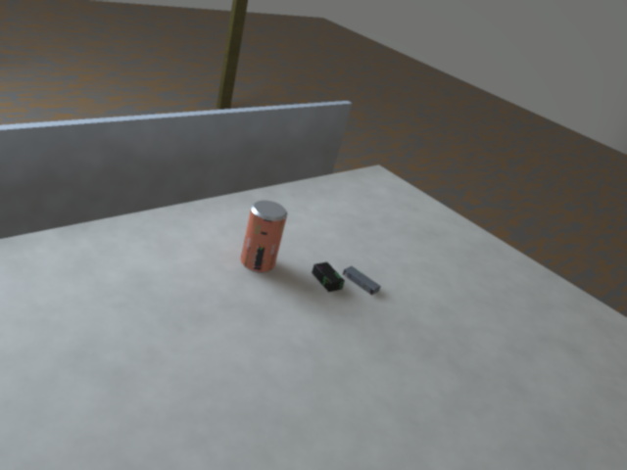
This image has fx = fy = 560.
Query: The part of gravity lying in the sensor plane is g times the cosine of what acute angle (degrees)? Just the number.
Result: 30
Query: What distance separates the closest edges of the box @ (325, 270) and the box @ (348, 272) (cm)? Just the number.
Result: 2.9
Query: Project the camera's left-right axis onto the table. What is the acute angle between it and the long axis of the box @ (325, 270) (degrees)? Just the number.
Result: 58
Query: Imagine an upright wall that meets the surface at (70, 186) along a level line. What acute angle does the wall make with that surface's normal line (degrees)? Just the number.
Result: 90
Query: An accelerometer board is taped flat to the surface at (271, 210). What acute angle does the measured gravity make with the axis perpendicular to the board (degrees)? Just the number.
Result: 0
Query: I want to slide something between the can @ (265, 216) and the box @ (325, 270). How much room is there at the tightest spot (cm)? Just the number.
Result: 7.2
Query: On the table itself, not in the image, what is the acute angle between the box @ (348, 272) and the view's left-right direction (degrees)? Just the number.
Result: 42
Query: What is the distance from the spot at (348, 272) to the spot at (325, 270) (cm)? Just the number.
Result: 5.4
